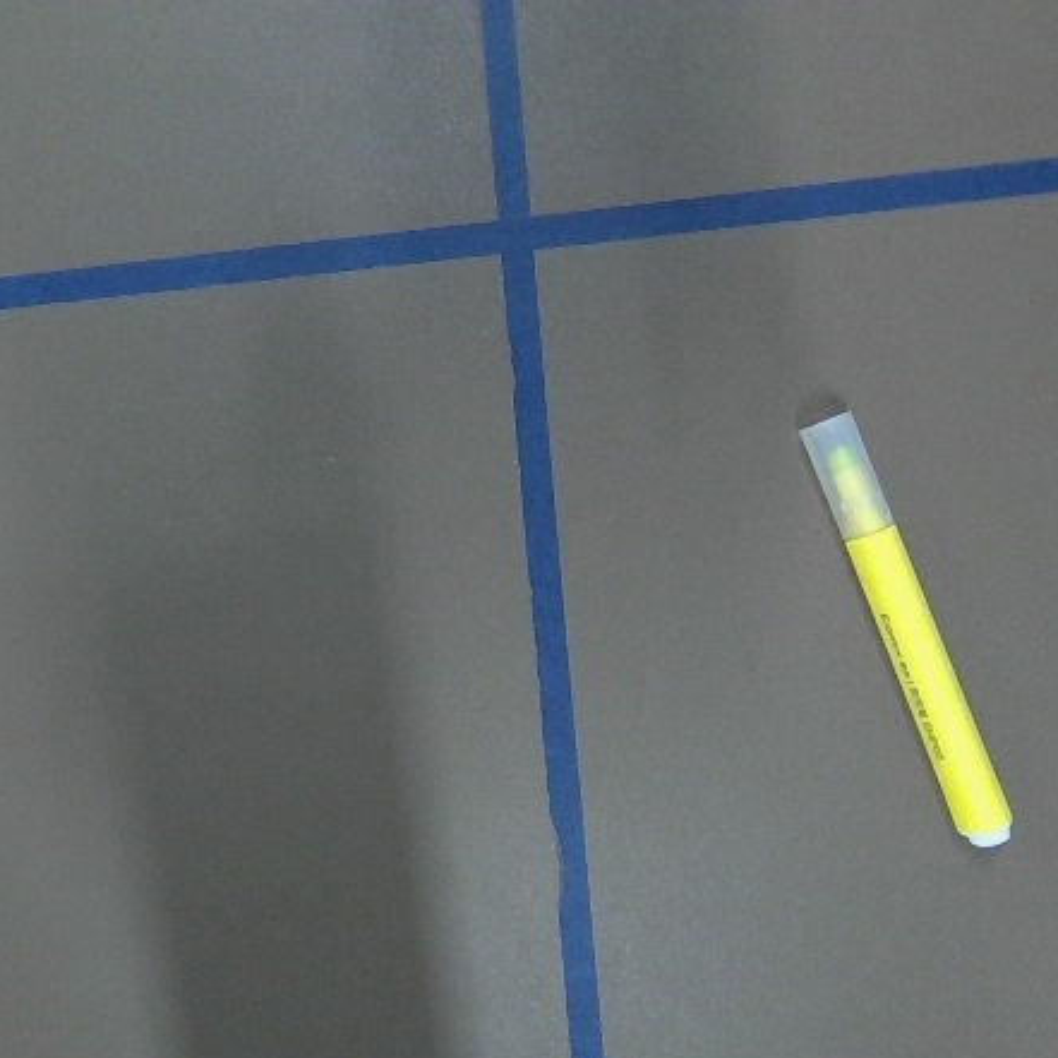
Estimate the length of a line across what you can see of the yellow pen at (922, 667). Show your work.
Physical size ≈ 13.4 cm
Edges: (823, 420), (994, 845)
Size in pixels = sqrt((994 - 823)^2 + (845 - 420)^2) = 458 px
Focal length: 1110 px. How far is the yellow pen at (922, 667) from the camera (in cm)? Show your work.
Distance from the camera = focal length * physical size / size in pixels = 1110 * 13.4 / 458 = 32.5 cm
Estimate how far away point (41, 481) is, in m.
0.354
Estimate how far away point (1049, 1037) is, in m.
0.337
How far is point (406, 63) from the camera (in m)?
0.339
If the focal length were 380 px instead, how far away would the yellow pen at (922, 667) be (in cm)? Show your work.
Distance from the camera = focal length * physical size / size in pixels = 380 * 13.4 / 458 = 11.1 cm
